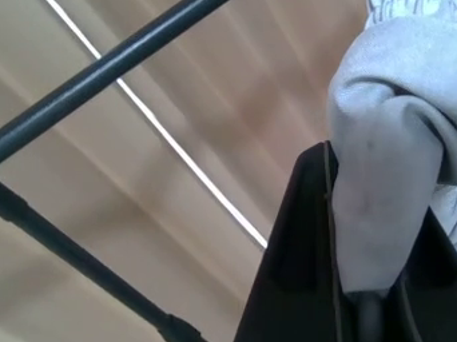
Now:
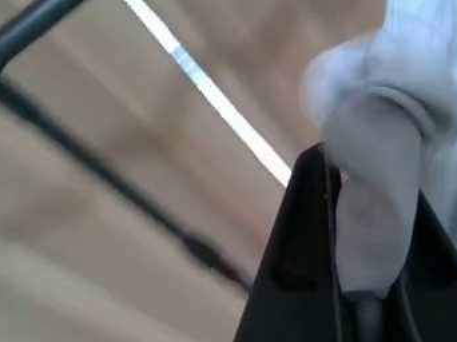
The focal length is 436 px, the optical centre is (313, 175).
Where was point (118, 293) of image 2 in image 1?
out of view
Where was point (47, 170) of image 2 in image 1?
[27, 246]
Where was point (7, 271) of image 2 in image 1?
out of view
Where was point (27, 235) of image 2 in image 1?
[2, 312]
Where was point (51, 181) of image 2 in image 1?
[30, 257]
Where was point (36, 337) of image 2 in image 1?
out of view
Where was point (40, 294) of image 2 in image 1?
out of view
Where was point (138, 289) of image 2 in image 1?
out of view
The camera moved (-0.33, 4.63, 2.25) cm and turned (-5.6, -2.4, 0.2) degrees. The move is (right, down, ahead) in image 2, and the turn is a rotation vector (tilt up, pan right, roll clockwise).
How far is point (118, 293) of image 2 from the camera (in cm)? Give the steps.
Same point in image 1: out of view, so can't triangulate
Depth by eye ≈ 71.8 cm
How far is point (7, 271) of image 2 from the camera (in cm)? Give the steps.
Same point in image 1: out of view, so can't triangulate
Depth by eye ≈ 61.6 cm
